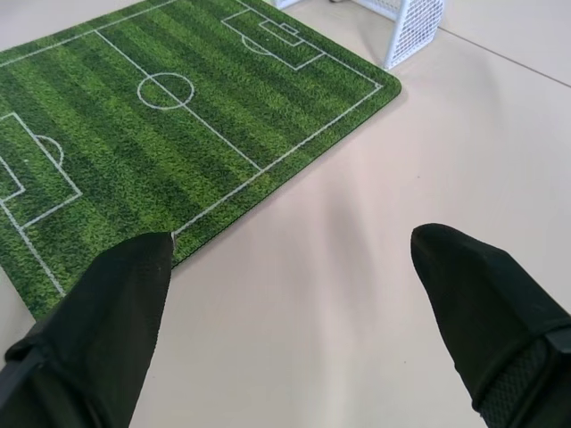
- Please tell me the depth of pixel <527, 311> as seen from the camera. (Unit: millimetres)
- 60 mm.
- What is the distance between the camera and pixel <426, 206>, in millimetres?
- 181 mm.
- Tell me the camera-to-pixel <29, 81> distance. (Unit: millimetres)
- 209 mm.
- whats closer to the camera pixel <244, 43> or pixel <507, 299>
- Pixel <507, 299>.
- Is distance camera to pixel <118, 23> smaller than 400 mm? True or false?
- True.
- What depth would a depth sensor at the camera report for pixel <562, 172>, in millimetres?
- 196 mm.
